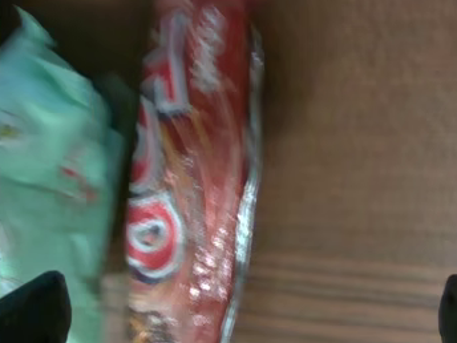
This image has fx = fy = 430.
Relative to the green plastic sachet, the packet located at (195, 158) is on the right in the image.
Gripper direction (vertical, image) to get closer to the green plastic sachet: up.
